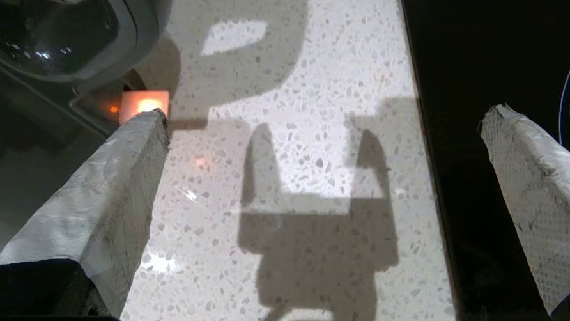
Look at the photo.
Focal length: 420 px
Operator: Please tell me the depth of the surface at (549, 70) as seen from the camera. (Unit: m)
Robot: 0.221 metres
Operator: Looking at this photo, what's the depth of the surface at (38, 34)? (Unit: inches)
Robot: 5.0 inches
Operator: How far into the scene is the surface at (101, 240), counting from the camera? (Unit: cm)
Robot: 8.2 centimetres
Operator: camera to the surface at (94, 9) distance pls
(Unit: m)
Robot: 0.121 metres
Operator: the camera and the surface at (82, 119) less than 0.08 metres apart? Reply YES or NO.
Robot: NO
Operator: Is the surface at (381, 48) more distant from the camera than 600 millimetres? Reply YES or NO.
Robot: NO
